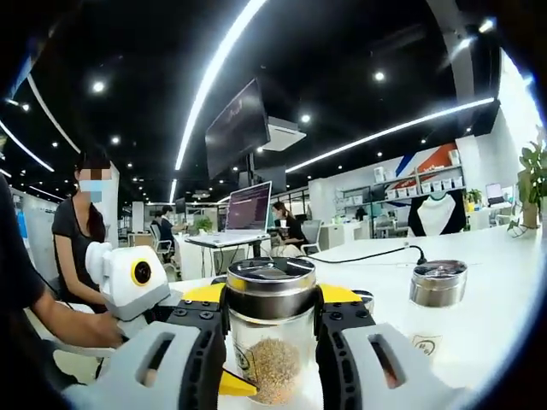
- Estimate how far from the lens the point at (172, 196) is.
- 5.80 m
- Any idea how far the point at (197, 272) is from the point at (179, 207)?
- 2.77 m
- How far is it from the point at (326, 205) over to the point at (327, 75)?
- 4.04 m
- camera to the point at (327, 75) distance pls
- 2.20 m
